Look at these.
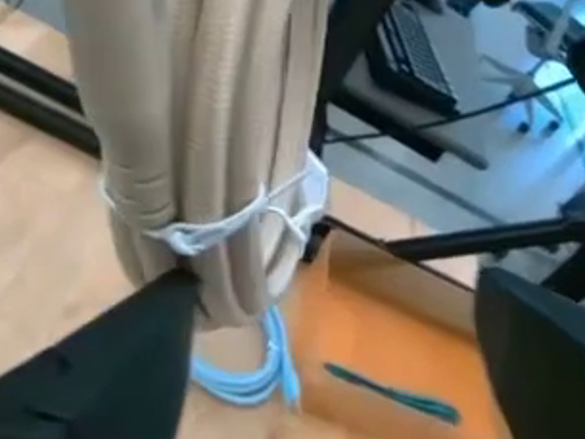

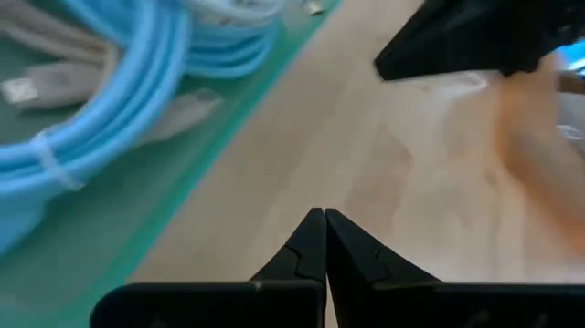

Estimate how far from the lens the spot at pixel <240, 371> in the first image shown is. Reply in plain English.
Looks like 574 millimetres.

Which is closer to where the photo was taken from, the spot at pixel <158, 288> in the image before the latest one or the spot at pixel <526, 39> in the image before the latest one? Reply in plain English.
The spot at pixel <158, 288> in the image before the latest one is nearer.

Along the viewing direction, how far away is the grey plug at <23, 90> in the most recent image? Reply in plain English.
Somewhere near 131 millimetres.

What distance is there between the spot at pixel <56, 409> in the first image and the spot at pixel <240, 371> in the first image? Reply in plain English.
They're about 527 millimetres apart.

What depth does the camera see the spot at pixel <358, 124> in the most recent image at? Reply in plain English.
The spot at pixel <358, 124> in the most recent image sits about 253 millimetres away.

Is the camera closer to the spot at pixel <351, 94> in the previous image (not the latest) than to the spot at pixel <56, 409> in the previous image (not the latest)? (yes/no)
No

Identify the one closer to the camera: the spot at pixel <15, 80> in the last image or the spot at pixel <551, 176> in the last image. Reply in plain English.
The spot at pixel <15, 80> in the last image is in front.

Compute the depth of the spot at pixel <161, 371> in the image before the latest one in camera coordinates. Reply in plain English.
87 millimetres, roughly.

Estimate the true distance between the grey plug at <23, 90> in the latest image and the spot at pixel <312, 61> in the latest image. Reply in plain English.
approx 187 millimetres

